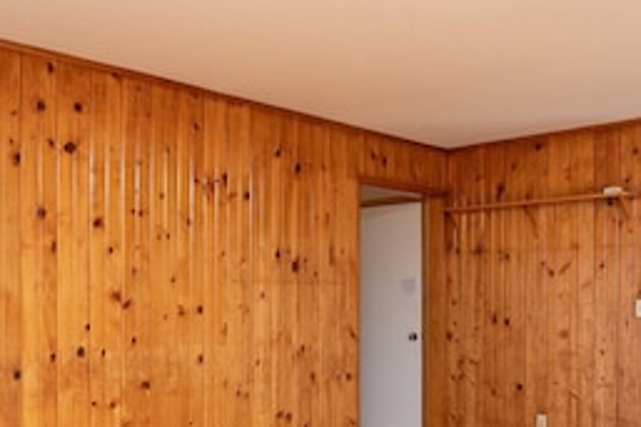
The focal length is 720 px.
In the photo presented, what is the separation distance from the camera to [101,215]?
3776 mm

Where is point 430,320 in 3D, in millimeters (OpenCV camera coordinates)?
(935, 939, 6065)

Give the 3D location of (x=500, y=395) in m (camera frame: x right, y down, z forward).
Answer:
(1.43, 1.47, 5.58)

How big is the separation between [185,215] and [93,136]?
688 millimetres

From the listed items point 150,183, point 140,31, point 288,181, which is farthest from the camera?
point 288,181

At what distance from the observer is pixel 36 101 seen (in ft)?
11.8

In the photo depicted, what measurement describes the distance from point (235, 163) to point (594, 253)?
2.69m

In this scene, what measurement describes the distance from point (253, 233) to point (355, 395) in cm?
149

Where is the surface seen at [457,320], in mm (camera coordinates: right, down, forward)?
(1144, 919, 5937)

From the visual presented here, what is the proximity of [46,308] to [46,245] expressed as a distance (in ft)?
1.01

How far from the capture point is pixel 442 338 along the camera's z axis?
599cm

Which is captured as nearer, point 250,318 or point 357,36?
point 357,36

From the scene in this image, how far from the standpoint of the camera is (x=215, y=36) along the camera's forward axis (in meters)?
3.44

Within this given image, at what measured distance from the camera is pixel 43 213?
11.7 feet

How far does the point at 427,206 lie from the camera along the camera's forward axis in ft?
20.3

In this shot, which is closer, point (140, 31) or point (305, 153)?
point (140, 31)

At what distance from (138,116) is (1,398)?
1650 millimetres

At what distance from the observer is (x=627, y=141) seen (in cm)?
520

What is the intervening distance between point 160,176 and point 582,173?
3.11m

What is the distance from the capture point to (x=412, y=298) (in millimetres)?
6160

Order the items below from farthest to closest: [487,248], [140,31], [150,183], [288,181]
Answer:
[487,248]
[288,181]
[150,183]
[140,31]

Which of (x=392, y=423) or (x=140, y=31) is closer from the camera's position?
(x=140, y=31)

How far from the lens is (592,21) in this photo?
10.7 feet
